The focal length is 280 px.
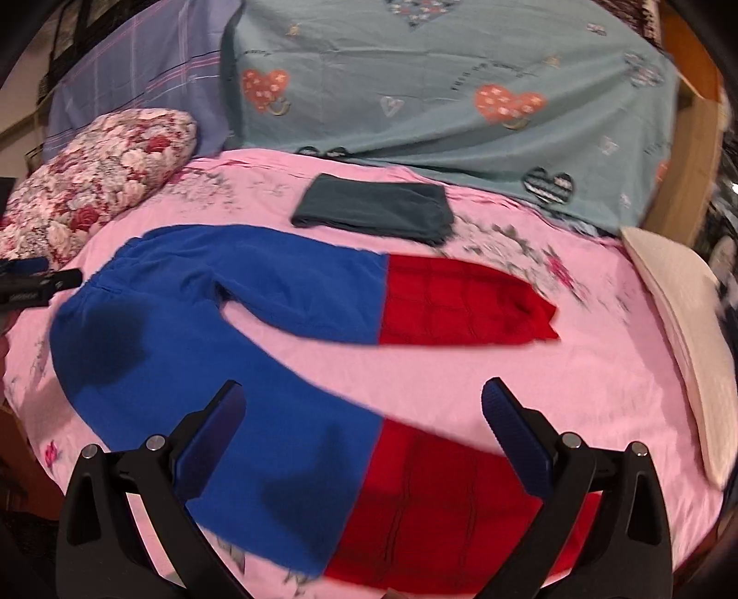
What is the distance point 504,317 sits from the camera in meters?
0.308

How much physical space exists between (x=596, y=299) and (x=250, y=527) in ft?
1.953

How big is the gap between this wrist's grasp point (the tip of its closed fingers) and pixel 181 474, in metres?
0.091

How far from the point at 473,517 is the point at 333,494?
0.318 feet

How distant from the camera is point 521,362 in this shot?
0.883 feet

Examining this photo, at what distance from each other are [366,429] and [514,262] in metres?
0.356

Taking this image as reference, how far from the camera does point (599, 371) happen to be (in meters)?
0.270

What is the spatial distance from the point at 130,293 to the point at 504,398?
0.392 metres

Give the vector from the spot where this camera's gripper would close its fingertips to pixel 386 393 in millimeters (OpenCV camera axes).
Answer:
(17, 43, 105)

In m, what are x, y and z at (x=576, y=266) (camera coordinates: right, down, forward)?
(0.422, -0.068, 0.448)

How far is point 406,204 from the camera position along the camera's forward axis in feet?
1.456

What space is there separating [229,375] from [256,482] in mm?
98

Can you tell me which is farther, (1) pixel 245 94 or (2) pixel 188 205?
(1) pixel 245 94

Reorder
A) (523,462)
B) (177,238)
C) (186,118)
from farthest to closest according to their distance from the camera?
(186,118) > (177,238) > (523,462)

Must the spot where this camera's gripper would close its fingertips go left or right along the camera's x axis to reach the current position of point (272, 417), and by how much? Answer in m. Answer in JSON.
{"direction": "left", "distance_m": 0.073}

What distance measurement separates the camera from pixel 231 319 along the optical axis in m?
0.277

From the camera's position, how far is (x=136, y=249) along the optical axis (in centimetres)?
31.9

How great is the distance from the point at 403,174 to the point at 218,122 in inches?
20.50

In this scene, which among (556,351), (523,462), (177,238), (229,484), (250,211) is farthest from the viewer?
(250,211)

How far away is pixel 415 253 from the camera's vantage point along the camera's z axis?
38.8cm

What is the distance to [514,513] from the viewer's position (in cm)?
13.9

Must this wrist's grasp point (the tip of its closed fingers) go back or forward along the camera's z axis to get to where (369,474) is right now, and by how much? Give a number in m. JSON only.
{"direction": "forward", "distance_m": 0.043}

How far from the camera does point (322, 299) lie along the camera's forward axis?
0.289 metres

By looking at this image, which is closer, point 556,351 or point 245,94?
point 556,351

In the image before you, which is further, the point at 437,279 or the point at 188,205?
the point at 188,205

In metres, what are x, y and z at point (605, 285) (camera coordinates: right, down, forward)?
(0.504, -0.032, 0.437)

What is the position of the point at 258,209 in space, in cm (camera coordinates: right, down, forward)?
(-18.9, -16.1, 46.0)
